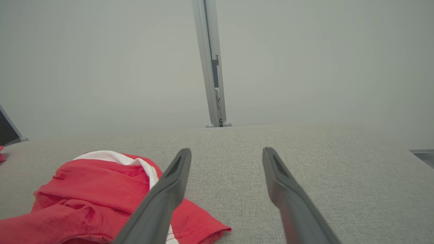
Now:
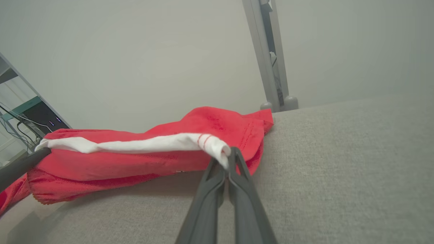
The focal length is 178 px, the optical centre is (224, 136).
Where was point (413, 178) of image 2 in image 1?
[251, 149]
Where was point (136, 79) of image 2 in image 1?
[92, 83]
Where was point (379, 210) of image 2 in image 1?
[234, 158]
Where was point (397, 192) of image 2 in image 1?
[243, 153]
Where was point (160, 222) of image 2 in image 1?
hidden
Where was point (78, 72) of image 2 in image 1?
[29, 64]
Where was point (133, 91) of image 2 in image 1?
[86, 93]
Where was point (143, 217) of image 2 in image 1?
hidden
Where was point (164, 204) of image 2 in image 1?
hidden
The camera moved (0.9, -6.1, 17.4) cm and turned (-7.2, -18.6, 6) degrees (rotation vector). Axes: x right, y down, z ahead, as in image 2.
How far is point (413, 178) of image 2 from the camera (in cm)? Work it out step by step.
In image 1: (251, 149)
Lens distortion: too large to triangulate
Depth by eye: about 13.2 cm
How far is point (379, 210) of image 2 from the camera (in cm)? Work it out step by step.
In image 1: (234, 158)
Lens distortion: too large to triangulate
Depth by eye: about 12.4 cm
